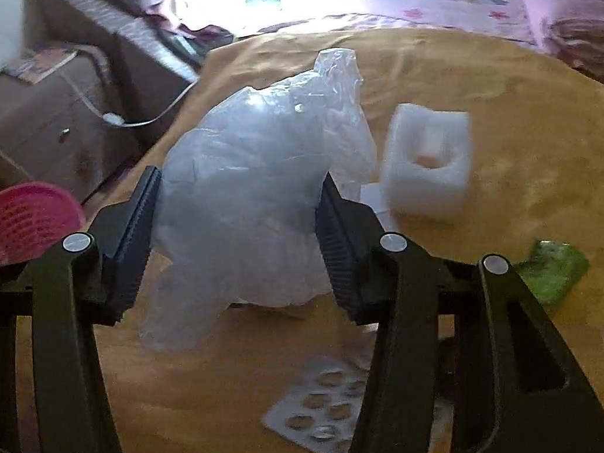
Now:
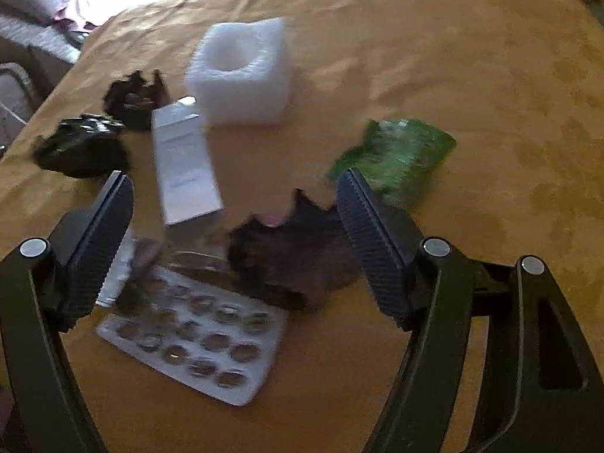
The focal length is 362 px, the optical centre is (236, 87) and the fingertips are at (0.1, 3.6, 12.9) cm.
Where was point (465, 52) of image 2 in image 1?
[593, 171]
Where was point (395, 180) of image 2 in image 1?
[550, 296]
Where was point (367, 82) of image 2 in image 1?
[522, 189]
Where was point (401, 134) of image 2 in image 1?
[561, 257]
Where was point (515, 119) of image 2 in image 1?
out of view
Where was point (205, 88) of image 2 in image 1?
[402, 180]
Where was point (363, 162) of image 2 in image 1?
[525, 275]
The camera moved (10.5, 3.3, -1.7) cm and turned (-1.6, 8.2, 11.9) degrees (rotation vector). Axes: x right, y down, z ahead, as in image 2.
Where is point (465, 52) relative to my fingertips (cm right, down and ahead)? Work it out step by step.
In image 1: (593, 171)
Lens distortion: too large to triangulate
Depth: about 25.4 cm
Right of the camera: about 18.9 cm
Down from the camera: about -2.8 cm
From the fingertips = (right, down, depth) - fingertips = (18.9, -2.8, 25.4) - (0.1, 3.6, 12.9) = (18.8, -6.4, 12.5) cm
Between the fingers? no
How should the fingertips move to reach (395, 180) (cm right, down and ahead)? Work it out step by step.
In image 1: (550, 296)
Lens distortion: too large to triangulate
Depth: about 16.9 cm
Right of the camera: about 8.2 cm
Down from the camera: about 4.8 cm
From the fingertips = (right, down, depth) - fingertips = (8.2, 4.8, 16.9) - (0.1, 3.6, 12.9) = (8.1, 1.2, 4.0) cm
Between the fingers? no
